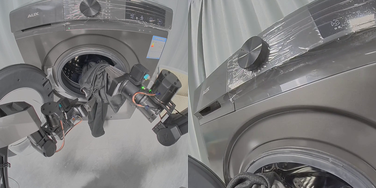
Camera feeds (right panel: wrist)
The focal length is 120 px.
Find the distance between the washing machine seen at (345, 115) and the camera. Roughly 14.8 cm from the viewpoint.
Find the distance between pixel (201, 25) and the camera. Roughly 129.9 cm from the viewpoint.
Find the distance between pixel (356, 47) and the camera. Roughly 13.8 cm from the viewpoint.
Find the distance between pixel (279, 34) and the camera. Roughly 19.6 cm from the viewpoint.
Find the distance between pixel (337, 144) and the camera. Roughly 15.5 cm from the viewpoint.
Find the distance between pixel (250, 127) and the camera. Roughly 23.0 cm from the viewpoint.
